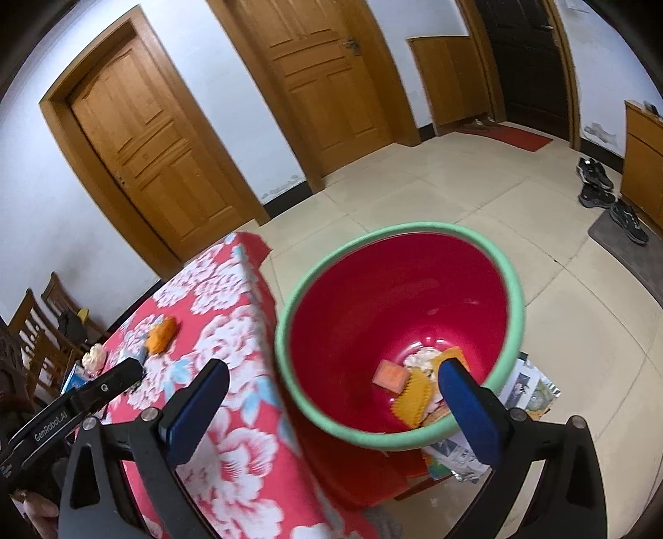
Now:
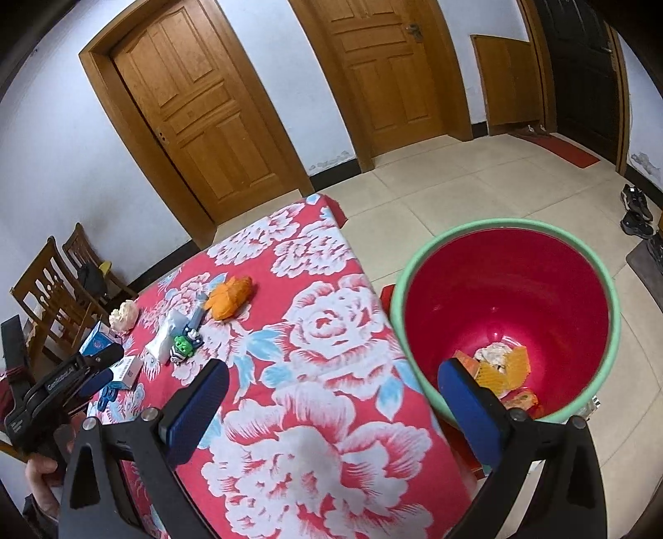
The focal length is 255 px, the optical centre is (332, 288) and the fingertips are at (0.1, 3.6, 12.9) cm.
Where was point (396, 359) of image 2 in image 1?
[257, 376]
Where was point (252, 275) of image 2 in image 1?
[178, 314]
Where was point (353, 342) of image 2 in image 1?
[232, 364]
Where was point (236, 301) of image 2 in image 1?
[164, 338]
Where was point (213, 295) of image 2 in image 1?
[151, 334]
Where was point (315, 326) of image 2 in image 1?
[212, 353]
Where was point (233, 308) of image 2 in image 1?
[162, 343]
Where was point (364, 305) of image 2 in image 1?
[243, 332]
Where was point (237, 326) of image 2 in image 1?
[166, 358]
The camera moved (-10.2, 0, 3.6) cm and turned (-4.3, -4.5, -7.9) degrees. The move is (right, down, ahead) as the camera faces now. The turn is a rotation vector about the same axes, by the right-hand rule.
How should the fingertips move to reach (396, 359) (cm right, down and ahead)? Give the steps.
Match in image 1: (257, 376)
Lens distortion: too large to triangulate
Estimated depth ≈ 17.5 cm
Right of the camera ≈ 4.6 cm
Down from the camera ≈ 5.1 cm
Offset = (right, down, depth) − fingertips = (4.6, 5.1, 17.5) − (0.1, 3.6, 12.9) = (4.5, 1.5, 4.6) cm
Between the fingers? no
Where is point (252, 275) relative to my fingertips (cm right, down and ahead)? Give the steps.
Match in image 1: (178, 314)
Lens distortion: too large to triangulate
Estimated depth ≈ 31.4 cm
Right of the camera ≈ -10.3 cm
Down from the camera ≈ -1.6 cm
Offset = (right, down, depth) − fingertips = (-10.3, -1.6, 31.4) − (0.1, 3.6, 12.9) = (-10.4, -5.2, 18.5) cm
Between the fingers? no
